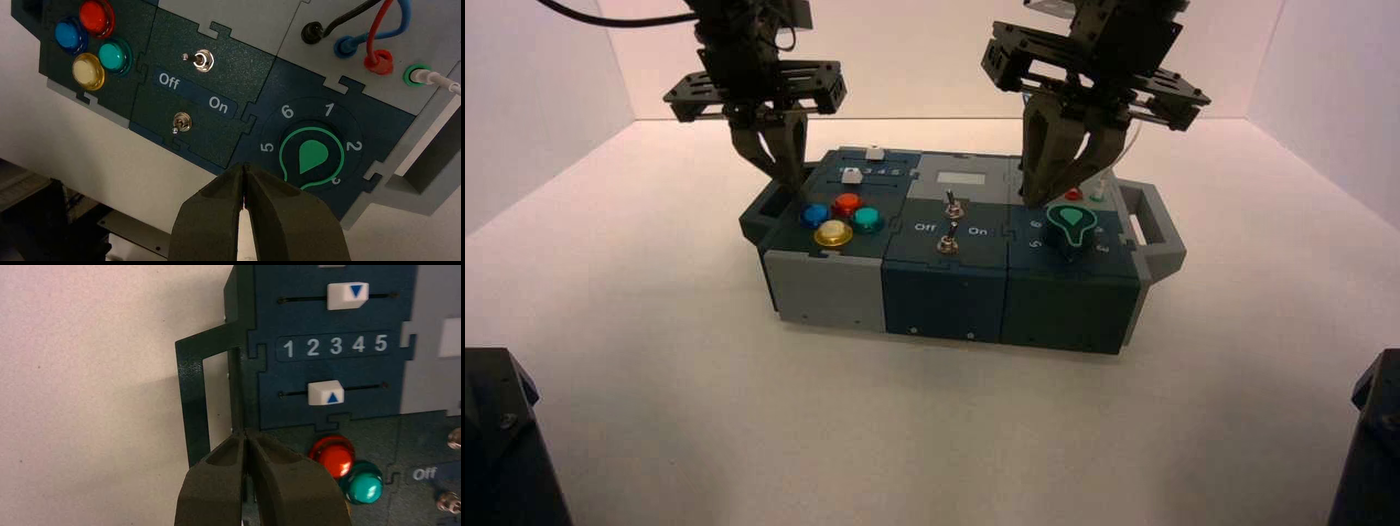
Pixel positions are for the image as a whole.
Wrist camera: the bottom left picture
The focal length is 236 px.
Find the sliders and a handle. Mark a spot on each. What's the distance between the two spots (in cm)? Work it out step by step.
Sliders: pixel (324, 393), depth: about 13.6 cm
Handle: pixel (195, 402), depth: about 14.4 cm
Gap in the image plane: about 7.6 cm
Depth gap = 14.4 - 13.6 = 0.8 cm
Distance = sqrt(gap in the image plane^2 + depth gap^2) = sqrt(7.6^2 + 0.8^2) = 7.6 cm
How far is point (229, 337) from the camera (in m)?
0.136
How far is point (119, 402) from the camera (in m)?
0.222
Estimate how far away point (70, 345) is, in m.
0.205
